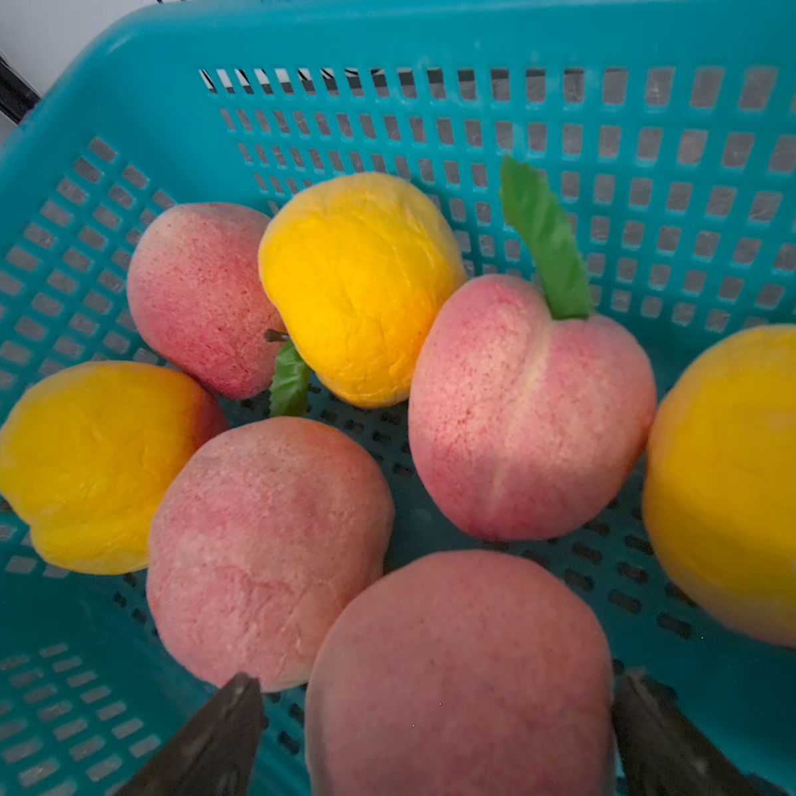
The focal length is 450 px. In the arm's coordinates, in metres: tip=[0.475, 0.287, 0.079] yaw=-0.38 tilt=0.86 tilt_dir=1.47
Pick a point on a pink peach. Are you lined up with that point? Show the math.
Pink peach: pixel (460, 661)
Spot straight below the gripper: (462, 654)
Offset right in the image ≈ 0.001 m
Offset up in the image ≈ -0.001 m
Image right, in the arm's axes = (cos(yaw), sin(yaw)) = (cos(-0.38), sin(-0.38)) = (0.929, -0.371)
Image up, in the arm's axes = (-sin(yaw), cos(yaw)) = (0.371, 0.929)
Move = offset right × image right + offset up × image up = 0.001 × (0.929, -0.371) + (-0.001) × (0.371, 0.929) = (0.001, -0.001) m
New position = tip + move = (0.475, 0.287) + (0.001, -0.001) = (0.476, 0.286) m
Length of the move = √(0.001² + (-0.001)²) = 0.001 m
Lined up (within 0.02 m)? 0.001 < 0.02, so yes
